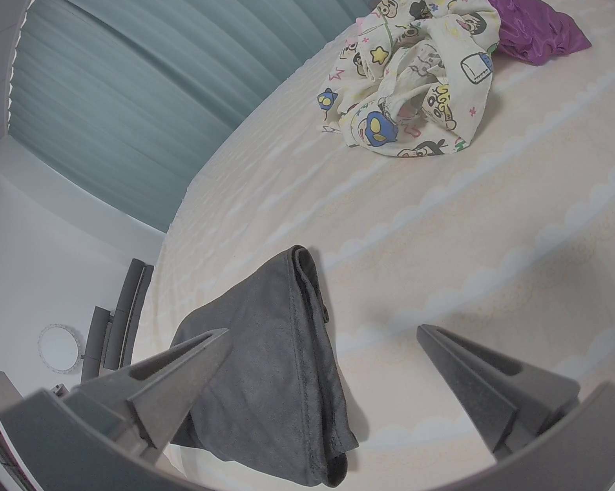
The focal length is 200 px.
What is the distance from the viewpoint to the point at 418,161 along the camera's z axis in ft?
0.556

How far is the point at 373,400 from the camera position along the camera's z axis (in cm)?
12.1

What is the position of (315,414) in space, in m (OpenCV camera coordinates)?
(0.004, 0.120, 0.121)

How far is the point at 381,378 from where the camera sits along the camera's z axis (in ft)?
0.409

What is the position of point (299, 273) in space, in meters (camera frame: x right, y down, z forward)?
(-0.008, 0.026, 0.188)

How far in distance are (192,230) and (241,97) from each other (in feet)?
3.681

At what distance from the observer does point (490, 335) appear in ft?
0.293

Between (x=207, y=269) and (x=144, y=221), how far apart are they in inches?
95.58

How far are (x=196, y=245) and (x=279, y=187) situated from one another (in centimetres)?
34.7

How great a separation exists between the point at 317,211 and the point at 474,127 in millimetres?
183

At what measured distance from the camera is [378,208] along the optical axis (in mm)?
182

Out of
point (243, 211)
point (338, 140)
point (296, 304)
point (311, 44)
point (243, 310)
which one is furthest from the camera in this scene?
point (311, 44)

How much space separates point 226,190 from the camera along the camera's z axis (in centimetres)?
54.9

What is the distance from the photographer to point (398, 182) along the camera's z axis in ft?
0.582

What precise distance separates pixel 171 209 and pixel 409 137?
2447mm

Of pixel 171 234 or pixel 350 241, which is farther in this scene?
pixel 171 234

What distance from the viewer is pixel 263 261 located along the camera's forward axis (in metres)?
0.272

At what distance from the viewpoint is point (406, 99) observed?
145mm

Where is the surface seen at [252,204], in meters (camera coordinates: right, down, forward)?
(-0.104, -0.076, 0.372)

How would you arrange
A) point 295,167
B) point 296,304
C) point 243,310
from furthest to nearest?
point 295,167, point 243,310, point 296,304

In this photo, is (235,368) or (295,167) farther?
(295,167)

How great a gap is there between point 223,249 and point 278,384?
0.950ft

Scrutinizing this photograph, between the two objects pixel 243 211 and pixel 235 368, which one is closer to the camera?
pixel 235 368
